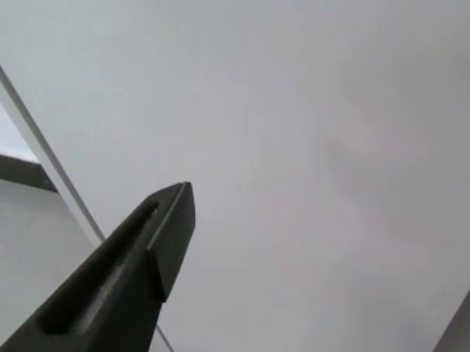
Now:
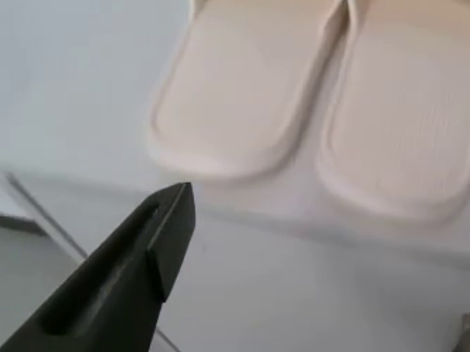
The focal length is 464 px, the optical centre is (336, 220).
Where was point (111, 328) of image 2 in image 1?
on the gripper
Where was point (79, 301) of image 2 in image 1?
on the gripper
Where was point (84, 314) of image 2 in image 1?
on the gripper
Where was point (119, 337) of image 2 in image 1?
on the gripper
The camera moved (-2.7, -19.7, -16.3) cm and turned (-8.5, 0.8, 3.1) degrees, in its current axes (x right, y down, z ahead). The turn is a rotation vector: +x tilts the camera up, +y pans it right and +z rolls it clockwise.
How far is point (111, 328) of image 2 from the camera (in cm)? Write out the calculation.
In image 1: it moves with the camera, so can't triangulate
Depth by eye: about 8.1 cm
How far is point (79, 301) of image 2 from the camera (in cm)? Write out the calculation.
In image 1: it moves with the camera, so can't triangulate
Depth by eye: about 8.3 cm
